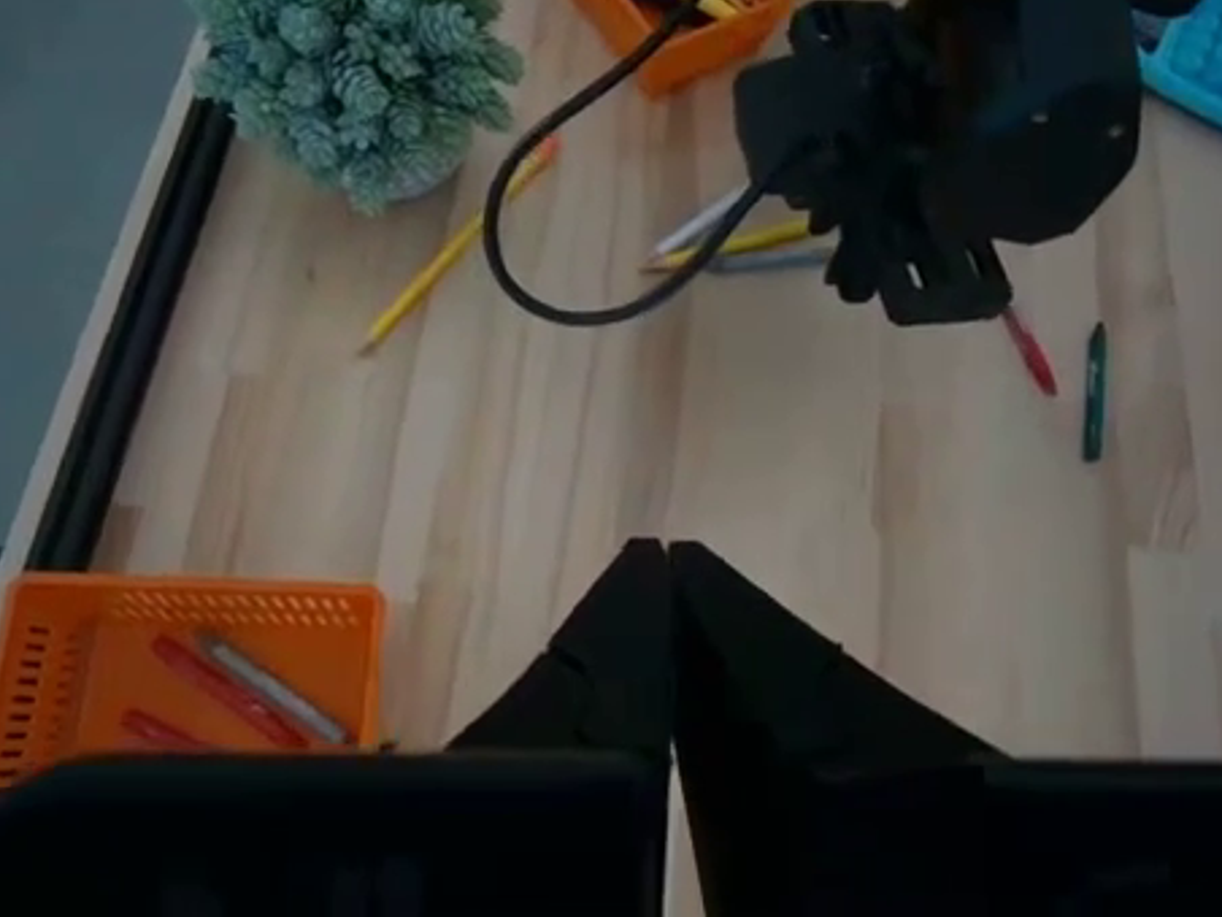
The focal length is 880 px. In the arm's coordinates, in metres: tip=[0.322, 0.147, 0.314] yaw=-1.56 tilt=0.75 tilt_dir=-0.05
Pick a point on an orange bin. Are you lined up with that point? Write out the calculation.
Orange bin: at (74, 672)
Going straight down, the gripper lands at: (587, 747)
Gap right in the image ≈ -0.229 m
Gap up in the image ≈ 0.028 m
Image right, in the arm's axes = (cos(yaw), sin(yaw)) = (cos(-1.56), sin(-1.56)) = (0.011, -1.000)
Image up, in the arm's axes = (-sin(yaw), cos(yaw)) = (1.000, 0.011)
Move = gap right × image right + gap up × image up = -0.229 × (0.011, -1.000) + 0.028 × (1.000, 0.011) = (0.025, 0.229) m
New position = tip + move = (0.322, 0.147) + (0.025, 0.229) = (0.347, 0.376) m
Distance to move = √(0.025² + 0.229²) = 0.230 m
Lined up (within 0.02 m)? 0.230 ≥ 0.02, so no
